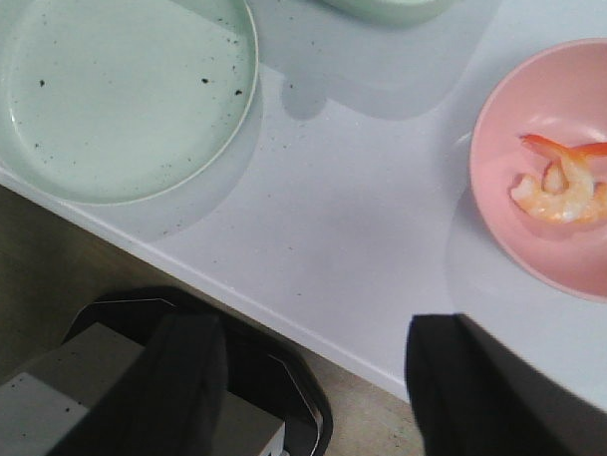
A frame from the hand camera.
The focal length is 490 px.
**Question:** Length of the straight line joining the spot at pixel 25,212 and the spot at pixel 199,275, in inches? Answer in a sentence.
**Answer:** The Euclidean distance from the spot at pixel 25,212 to the spot at pixel 199,275 measures 41.0 inches.

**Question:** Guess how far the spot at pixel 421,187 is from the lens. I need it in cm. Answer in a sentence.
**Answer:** The spot at pixel 421,187 lies at roughly 31.0 centimetres from the camera.

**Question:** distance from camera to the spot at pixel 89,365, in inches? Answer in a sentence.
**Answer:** The distance from the camera to the spot at pixel 89,365 is 30.7 inches.

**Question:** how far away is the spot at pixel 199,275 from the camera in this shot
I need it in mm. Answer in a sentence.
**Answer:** Along the camera's viewing axis, the spot at pixel 199,275 is 311 millimetres out.

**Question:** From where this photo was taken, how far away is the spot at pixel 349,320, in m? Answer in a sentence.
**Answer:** The spot at pixel 349,320 has a depth from the camera of 0.301 metres.

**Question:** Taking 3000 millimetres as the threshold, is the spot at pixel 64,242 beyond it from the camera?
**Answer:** Nope.

